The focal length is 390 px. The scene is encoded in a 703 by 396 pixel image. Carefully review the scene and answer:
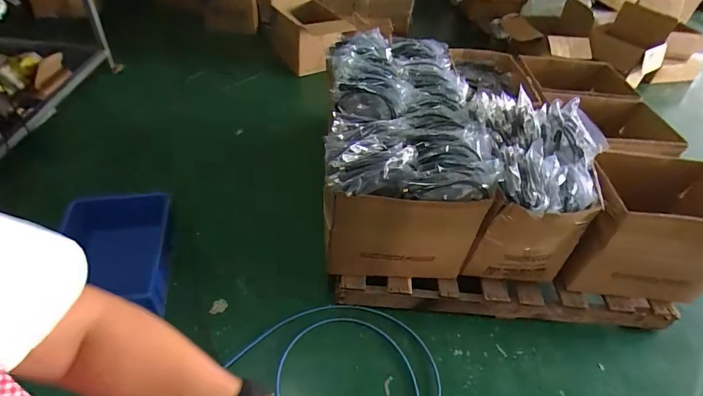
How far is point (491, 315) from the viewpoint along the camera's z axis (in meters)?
1.43

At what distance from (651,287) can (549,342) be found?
38.8 cm

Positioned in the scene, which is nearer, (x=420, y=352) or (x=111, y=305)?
(x=111, y=305)

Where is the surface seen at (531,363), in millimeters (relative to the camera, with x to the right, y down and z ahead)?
(626, 577, 1354)

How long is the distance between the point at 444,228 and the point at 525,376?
2.007 feet

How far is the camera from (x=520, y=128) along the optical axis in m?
1.34

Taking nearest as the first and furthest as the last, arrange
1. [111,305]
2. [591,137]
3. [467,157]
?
[111,305] → [467,157] → [591,137]

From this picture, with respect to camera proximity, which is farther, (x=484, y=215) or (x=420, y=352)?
(x=420, y=352)

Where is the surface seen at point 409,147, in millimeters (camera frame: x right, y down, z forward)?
(177, -152, 1180)

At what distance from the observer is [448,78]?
1529mm

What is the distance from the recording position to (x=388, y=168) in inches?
44.35

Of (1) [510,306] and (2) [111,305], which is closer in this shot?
(2) [111,305]

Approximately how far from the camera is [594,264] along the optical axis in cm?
132.1

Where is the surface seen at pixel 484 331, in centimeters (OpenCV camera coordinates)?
(48.6, 48.8, 142.3)

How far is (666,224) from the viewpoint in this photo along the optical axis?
3.902 feet

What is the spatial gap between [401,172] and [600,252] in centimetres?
74.3

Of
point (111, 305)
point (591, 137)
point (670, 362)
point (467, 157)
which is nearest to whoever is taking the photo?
point (111, 305)

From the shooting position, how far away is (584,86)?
2.02 meters

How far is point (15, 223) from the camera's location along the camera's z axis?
0.24 meters

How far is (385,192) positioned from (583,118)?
0.74 meters

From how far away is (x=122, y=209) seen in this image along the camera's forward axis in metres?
1.51

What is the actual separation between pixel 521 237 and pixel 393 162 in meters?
0.48

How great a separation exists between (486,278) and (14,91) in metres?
2.34
